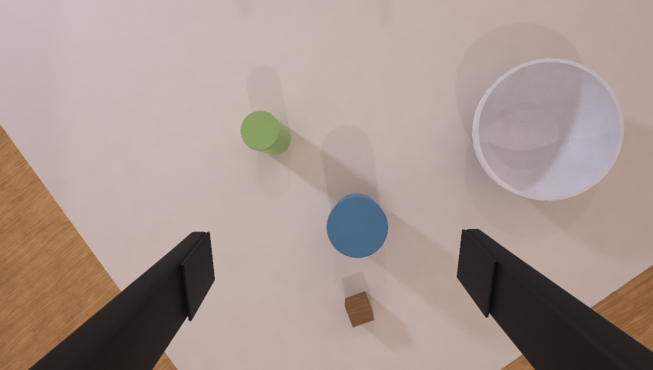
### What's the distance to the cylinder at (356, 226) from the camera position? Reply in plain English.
Around 264 mm.

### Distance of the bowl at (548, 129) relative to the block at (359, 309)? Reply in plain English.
Estimated: 242 mm.

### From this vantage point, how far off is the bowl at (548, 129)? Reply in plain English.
Close to 309 mm.

